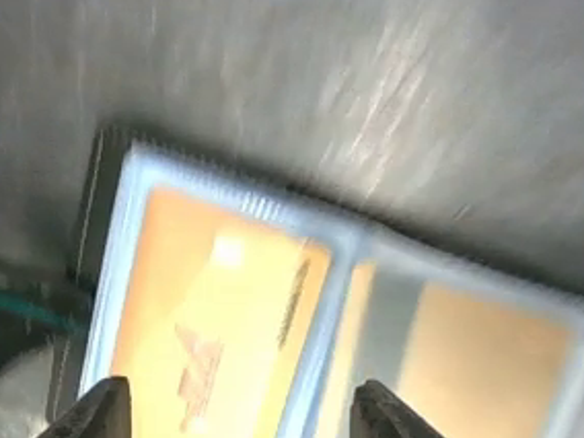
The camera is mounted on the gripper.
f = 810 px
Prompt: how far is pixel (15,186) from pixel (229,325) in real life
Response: 9.1 centimetres

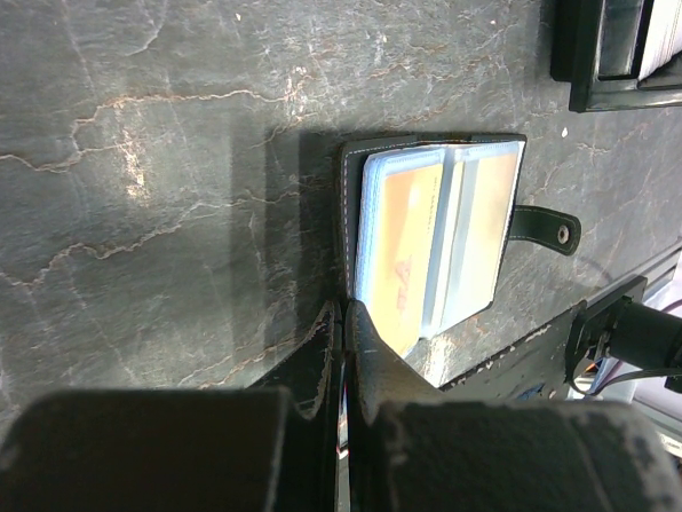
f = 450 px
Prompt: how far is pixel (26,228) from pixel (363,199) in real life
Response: 9.9 centimetres

